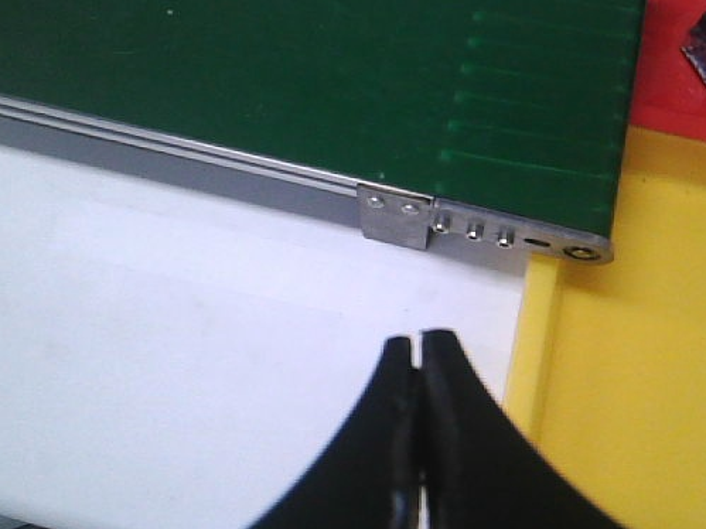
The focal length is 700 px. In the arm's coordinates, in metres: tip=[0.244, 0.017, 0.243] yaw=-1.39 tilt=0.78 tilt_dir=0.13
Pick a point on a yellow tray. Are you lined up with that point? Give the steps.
Yellow tray: at (691, 376)
Where the gripper would land if it went straight down: (409, 468)
Error right in the image: about 0.136 m
Error up in the image: about 0.039 m
Image right, in the arm's axes = (cos(yaw), sin(yaw)) = (cos(-1.39), sin(-1.39)) = (0.180, -0.984)
Image up, in the arm's axes = (-sin(yaw), cos(yaw)) = (0.984, 0.180)
Move = error right * image right + error up * image up = 0.136 * (0.180, -0.984) + 0.039 * (0.984, 0.180) = (0.063, -0.127) m
New position = tip + move = (0.244, 0.017) + (0.063, -0.127) = (0.307, -0.110) m
Length of the move = sqrt(0.063^2 + (-0.127)^2) = 0.142 m
Lined up (within 0.02 m)? 0.142 >= 0.02, so no
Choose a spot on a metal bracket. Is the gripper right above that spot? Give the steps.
Metal bracket: at (395, 215)
Where the gripper would land if it went straight down: (409, 468)
Error right in the image: about -0.005 m
Error up in the image: about 0.104 m
Image right, in the arm's axes = (cos(yaw), sin(yaw)) = (cos(-1.39), sin(-1.39)) = (0.180, -0.984)
Image up, in the arm's axes = (-sin(yaw), cos(yaw)) = (0.984, 0.180)
Move = error right * image right + error up * image up = -0.005 * (0.180, -0.984) + 0.104 * (0.984, 0.180) = (0.101, 0.024) m
New position = tip + move = (0.244, 0.017) + (0.101, 0.024) = (0.345, 0.041) m
Length of the move = sqrt(0.101^2 + 0.024^2) = 0.104 m
Lined up (within 0.02 m)? 0.104 >= 0.02, so no
